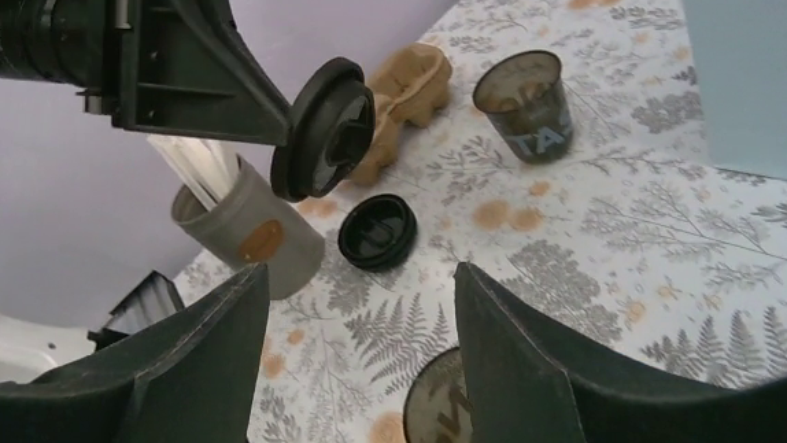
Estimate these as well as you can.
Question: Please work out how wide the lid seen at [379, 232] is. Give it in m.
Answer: It measures about 0.087 metres.

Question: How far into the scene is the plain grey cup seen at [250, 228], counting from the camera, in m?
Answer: It's 0.580 metres away.

